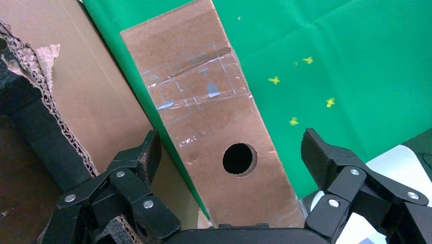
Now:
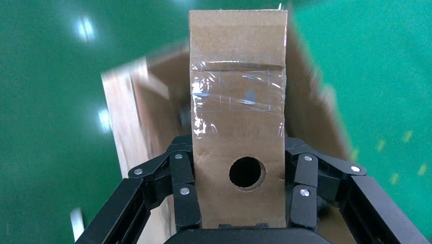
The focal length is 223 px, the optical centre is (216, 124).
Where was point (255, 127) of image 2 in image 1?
moved
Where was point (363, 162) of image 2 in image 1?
hidden
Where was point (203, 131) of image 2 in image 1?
moved
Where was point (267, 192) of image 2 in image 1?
moved
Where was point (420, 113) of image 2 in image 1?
[287, 52]
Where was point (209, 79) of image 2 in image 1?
moved
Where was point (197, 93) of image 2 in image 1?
moved
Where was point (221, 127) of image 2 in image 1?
moved
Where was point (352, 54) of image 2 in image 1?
out of view
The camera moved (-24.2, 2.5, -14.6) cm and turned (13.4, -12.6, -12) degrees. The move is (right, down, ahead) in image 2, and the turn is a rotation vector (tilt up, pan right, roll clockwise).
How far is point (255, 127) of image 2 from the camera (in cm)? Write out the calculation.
In image 1: it moved, so can't triangulate
Estimated depth ≈ 12.7 cm
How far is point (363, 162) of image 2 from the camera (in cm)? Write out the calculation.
In image 1: hidden, so can't triangulate
Estimated depth ≈ 49.5 cm
